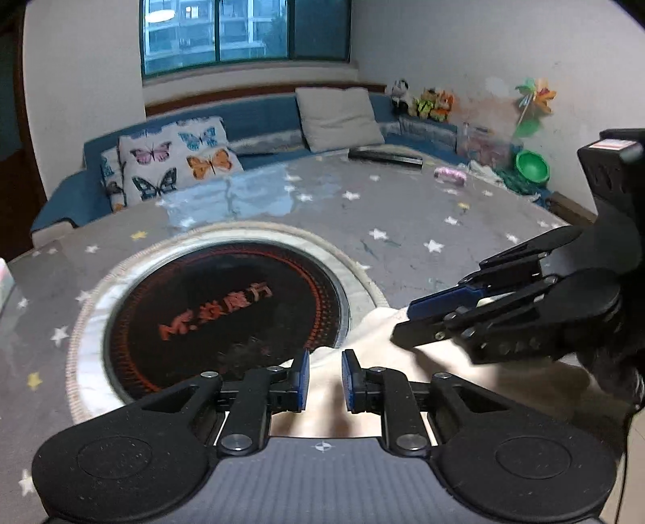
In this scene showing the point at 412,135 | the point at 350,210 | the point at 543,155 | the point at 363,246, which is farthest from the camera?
the point at 412,135

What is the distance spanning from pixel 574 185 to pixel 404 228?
179.3cm

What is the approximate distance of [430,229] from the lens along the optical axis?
1.105ft

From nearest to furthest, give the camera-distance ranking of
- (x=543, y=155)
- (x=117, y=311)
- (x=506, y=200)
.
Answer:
(x=117, y=311)
(x=506, y=200)
(x=543, y=155)

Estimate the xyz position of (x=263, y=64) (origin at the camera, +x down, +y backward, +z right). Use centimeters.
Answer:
(-174.8, -188.8, -49.3)

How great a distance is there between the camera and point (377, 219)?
1.155 feet

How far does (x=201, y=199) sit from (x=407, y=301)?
325mm

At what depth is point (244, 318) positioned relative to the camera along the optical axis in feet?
0.78

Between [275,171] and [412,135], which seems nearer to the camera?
[275,171]

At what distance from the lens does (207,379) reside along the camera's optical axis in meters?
0.09

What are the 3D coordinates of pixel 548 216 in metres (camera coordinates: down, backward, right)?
(-0.114, -0.397, 0.380)

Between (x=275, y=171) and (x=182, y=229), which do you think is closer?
(x=182, y=229)

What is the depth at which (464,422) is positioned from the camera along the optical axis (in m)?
0.06

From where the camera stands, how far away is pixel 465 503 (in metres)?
0.04

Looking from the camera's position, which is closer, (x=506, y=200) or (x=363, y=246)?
(x=363, y=246)

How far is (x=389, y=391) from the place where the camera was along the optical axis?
91 mm

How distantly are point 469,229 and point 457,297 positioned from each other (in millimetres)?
202

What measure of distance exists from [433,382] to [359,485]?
56mm

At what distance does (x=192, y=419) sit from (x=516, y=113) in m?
2.23

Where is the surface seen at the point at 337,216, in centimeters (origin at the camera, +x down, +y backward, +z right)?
(-8.1, -35.7, 1.5)

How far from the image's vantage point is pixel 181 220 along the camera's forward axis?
0.36 meters

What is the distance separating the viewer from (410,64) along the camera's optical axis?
1963 millimetres

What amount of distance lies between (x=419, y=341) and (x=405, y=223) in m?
0.19
